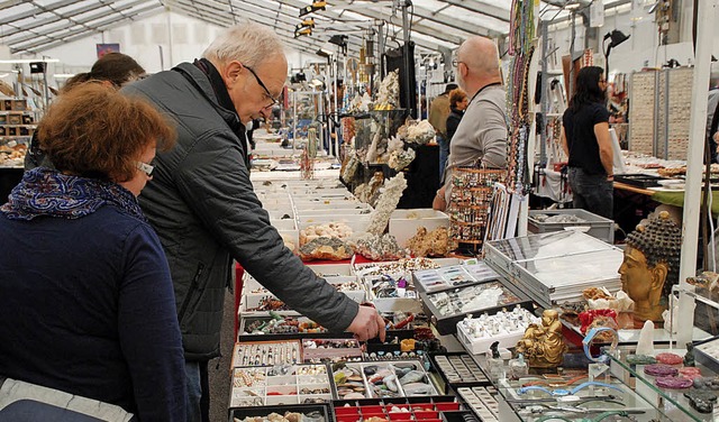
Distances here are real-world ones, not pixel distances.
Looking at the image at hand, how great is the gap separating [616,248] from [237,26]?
1.47 m

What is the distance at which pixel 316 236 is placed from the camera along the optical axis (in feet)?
14.4

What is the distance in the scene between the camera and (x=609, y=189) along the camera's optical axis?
233 inches

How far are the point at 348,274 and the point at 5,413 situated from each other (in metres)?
2.63

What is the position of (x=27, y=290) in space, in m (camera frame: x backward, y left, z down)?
(-1.46, 0.65, 0.15)

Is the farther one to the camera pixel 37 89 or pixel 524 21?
pixel 37 89

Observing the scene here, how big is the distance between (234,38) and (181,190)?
0.52 metres

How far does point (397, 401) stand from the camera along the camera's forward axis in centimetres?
238

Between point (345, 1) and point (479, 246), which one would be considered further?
point (345, 1)

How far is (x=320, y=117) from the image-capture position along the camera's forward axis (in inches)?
523

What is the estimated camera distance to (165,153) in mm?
2008

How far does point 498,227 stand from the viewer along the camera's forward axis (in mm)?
3230

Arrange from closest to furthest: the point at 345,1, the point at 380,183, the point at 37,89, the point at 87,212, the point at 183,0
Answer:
the point at 87,212 → the point at 380,183 → the point at 345,1 → the point at 37,89 → the point at 183,0

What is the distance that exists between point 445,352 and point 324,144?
1137 centimetres

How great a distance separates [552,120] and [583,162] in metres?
2.90

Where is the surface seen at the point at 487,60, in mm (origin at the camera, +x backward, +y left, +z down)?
(-3893, -661, -783)

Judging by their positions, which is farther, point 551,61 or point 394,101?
point 551,61

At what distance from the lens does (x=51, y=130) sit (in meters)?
1.48

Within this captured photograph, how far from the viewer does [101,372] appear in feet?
5.03

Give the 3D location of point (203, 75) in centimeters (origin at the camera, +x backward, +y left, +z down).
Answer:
(-221, 46, -40)

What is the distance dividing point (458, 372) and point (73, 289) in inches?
60.1

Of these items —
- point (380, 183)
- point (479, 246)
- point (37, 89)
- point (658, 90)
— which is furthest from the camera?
point (37, 89)

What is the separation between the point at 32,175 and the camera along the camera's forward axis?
1.51 meters
